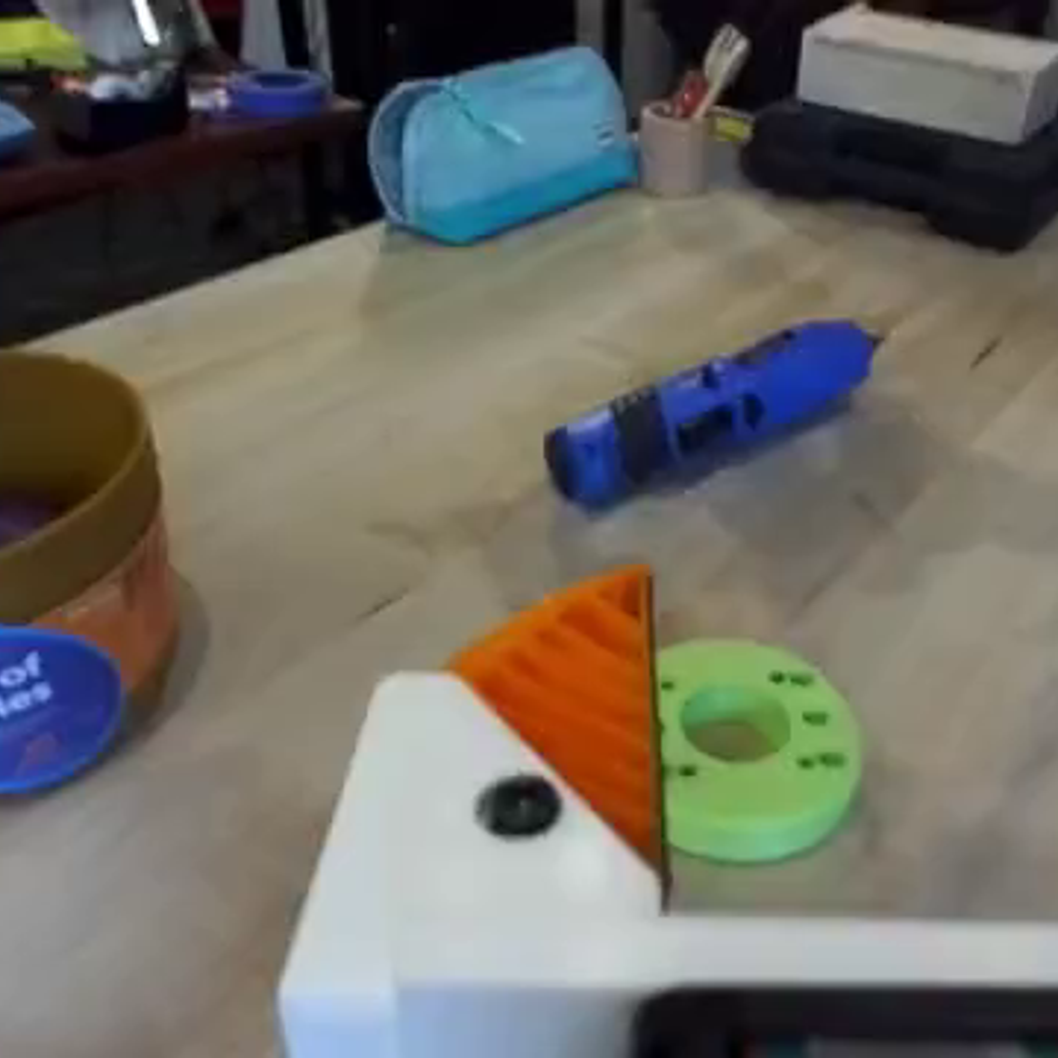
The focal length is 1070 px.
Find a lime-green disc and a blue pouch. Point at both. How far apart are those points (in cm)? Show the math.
Lime-green disc: at (762, 739), depth ≈ 39.3 cm
Blue pouch: at (501, 142), depth ≈ 76.6 cm
Gap in the image plane ≈ 38.7 cm
Depth gap = 76.6 - 39.3 = 37.3 cm
Distance = sqrt(gap in the image plane^2 + depth gap^2) = sqrt(38.7^2 + 37.3^2) = 53.7 cm
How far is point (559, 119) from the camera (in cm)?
81.0
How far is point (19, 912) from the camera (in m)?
0.325
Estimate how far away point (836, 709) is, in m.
0.383
